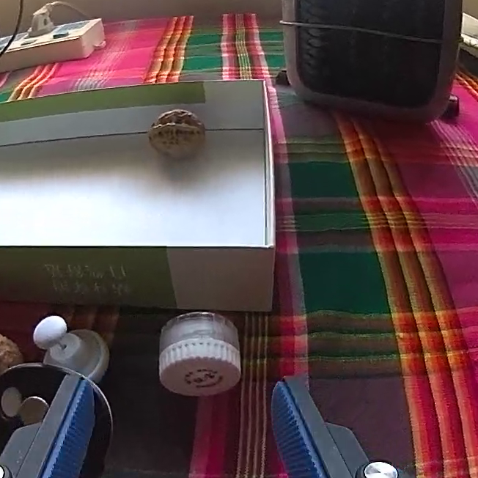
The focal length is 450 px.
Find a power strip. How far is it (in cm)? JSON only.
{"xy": [14, 53], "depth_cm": 43.1}
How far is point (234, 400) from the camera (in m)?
0.15
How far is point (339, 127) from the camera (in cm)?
26.7
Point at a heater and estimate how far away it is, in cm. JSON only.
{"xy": [373, 31], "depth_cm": 22.4}
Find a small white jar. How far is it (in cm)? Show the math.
Position in the image: (201, 354)
Opposite edges: (158, 354), (240, 354)
Span in pixels = 240 - 158 = 82 px
Real span ~ 2.6 cm
Depth = focal length * real span / span in pixels = 450 * 2.6 / 82 = 14.3 cm
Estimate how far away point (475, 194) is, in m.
0.21
